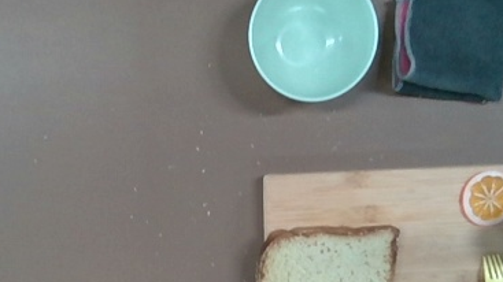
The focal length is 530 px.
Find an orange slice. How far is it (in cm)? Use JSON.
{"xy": [489, 192], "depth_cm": 54.5}
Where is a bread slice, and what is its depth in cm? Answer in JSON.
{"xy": [325, 278], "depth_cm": 54.2}
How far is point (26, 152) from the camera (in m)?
0.550
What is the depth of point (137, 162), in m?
0.553
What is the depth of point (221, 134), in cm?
55.1
